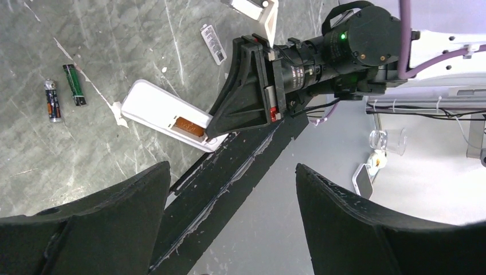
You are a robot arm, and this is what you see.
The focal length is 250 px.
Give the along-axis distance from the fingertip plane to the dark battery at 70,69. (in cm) 13 centimeters
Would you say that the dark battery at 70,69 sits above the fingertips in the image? yes
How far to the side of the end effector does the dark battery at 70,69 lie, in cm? left: 17 centimeters
